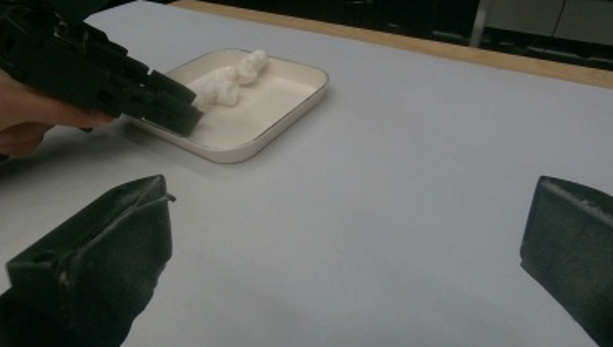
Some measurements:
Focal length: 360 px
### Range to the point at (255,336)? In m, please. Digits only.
0.170

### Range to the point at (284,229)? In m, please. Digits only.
0.218

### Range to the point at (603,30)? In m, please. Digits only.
1.351

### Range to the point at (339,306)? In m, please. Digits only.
0.180

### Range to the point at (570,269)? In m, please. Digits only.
0.076

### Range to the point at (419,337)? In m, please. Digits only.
0.166

